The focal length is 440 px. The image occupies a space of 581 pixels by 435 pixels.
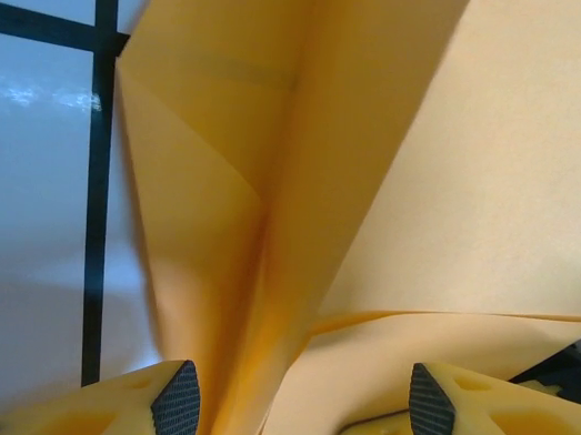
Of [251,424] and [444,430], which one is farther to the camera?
[251,424]

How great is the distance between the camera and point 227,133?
0.307 ft

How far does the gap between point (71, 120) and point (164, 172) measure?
0.77 inches

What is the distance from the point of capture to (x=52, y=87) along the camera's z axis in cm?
6.9

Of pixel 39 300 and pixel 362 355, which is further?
pixel 362 355

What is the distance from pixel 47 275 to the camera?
0.077 m

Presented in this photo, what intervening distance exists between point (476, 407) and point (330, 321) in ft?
0.116

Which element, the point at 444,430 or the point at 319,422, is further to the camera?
the point at 319,422

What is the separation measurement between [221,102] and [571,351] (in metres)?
0.131

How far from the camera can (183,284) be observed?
0.099 metres

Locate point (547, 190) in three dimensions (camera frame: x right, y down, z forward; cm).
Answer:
(5.7, -0.6, 9.6)

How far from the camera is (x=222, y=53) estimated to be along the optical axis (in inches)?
3.44

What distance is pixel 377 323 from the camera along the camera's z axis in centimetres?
10.2

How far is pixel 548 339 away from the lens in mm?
130

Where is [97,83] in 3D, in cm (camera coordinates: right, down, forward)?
(-3.3, -2.3, 7.5)

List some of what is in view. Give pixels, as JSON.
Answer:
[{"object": "paper", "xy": [389, 175]}]

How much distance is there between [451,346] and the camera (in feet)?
0.387
